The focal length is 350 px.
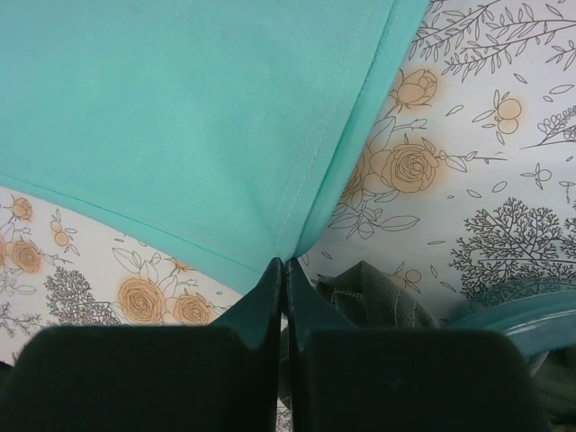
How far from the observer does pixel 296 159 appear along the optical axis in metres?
0.19

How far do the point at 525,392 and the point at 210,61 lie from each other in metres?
0.20

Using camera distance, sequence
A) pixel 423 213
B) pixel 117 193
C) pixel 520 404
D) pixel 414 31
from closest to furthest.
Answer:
1. pixel 520 404
2. pixel 414 31
3. pixel 423 213
4. pixel 117 193

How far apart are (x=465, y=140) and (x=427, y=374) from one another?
173 millimetres

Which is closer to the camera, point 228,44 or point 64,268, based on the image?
point 228,44

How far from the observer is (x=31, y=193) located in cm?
25.4

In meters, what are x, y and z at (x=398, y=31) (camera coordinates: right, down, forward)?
(0.053, -0.091, 0.168)

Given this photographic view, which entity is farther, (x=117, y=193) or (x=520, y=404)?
(x=117, y=193)

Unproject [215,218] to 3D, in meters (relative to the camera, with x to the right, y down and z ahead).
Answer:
(-0.044, -0.001, 0.215)

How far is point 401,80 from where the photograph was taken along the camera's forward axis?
0.18 m

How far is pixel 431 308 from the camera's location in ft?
0.66

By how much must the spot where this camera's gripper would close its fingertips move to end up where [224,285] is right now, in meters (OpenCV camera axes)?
(-0.041, 0.025, 0.086)

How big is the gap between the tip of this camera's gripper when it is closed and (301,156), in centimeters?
6.9

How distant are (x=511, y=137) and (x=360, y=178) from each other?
7.5cm

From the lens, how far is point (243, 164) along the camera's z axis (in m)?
0.20

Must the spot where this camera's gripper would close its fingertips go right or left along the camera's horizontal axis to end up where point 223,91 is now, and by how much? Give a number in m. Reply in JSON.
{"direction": "left", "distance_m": 0.035}

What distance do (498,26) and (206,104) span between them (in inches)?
5.93

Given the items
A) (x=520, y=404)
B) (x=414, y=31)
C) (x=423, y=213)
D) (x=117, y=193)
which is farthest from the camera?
(x=117, y=193)

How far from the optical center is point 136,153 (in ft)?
0.72

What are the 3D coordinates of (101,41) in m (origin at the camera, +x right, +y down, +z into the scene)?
(-0.113, -0.107, 0.211)

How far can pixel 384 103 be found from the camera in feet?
0.59

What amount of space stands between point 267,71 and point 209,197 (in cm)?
7.9

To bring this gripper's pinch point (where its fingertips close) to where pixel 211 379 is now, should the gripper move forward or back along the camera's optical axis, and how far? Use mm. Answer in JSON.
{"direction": "back", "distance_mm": 117}

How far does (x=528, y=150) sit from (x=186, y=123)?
18.2cm

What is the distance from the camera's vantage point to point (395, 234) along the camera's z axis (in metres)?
0.20

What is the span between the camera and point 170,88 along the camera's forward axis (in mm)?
206
